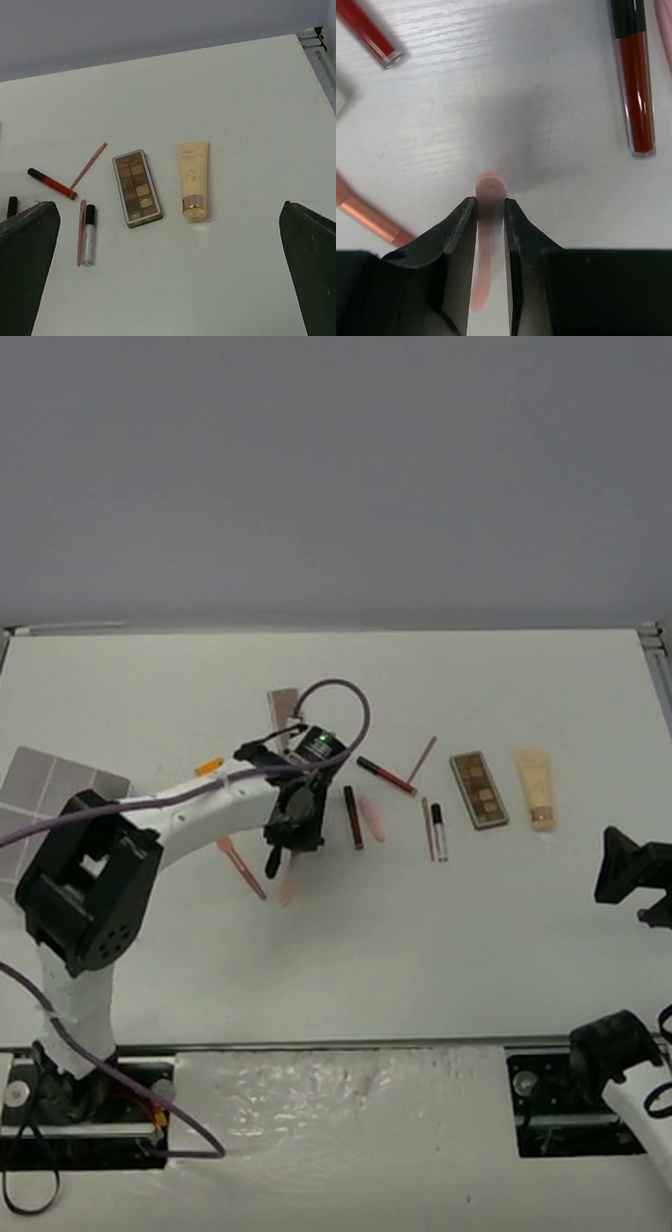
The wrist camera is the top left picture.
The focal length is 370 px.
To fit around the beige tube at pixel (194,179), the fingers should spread 36 millimetres.
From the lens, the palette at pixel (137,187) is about 550 millimetres away.
